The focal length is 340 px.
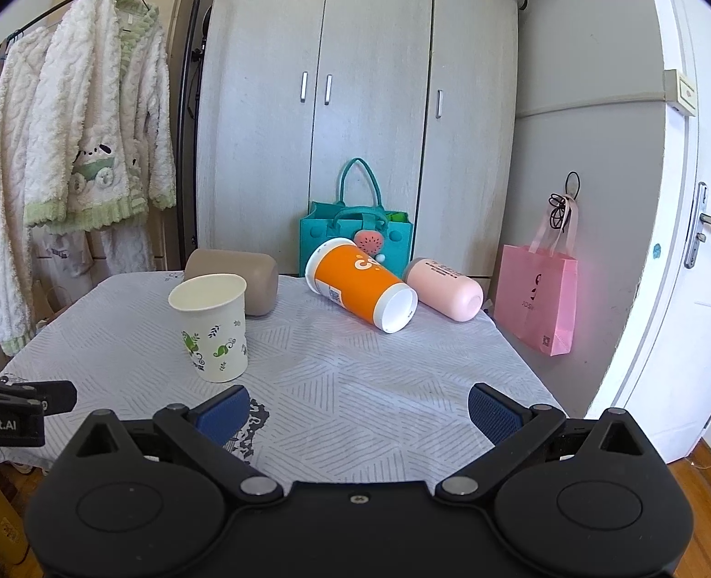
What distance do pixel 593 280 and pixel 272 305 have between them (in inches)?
30.31

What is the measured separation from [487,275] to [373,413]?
1095mm

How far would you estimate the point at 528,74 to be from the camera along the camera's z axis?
3.078 ft

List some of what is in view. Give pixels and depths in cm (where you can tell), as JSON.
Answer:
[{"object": "brown cup", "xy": [257, 279], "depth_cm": 37.2}, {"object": "orange cup", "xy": [361, 284], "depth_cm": 39.3}, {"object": "pink cup", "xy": [446, 289], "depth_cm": 43.0}, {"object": "white door", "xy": [685, 334]}, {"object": "pink bag", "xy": [539, 302], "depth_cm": 84.4}]

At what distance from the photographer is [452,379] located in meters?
0.31

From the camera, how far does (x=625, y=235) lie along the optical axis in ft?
1.97

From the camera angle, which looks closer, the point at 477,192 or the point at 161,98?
the point at 161,98

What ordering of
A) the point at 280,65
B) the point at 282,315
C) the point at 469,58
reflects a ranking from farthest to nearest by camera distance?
the point at 469,58 > the point at 280,65 > the point at 282,315

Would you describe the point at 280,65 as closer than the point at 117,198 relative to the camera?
No

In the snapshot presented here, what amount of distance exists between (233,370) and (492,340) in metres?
0.31

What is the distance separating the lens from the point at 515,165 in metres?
1.10

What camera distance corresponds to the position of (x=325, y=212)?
0.94 meters

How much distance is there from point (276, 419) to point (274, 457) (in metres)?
0.04

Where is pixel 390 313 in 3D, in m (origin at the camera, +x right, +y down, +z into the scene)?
(0.039, 0.027, 0.378)

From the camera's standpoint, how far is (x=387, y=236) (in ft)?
2.85

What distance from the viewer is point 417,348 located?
367 mm

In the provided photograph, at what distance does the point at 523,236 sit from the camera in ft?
3.50

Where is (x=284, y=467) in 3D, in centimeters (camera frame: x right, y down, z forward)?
(-4.7, 11.7, 20.0)
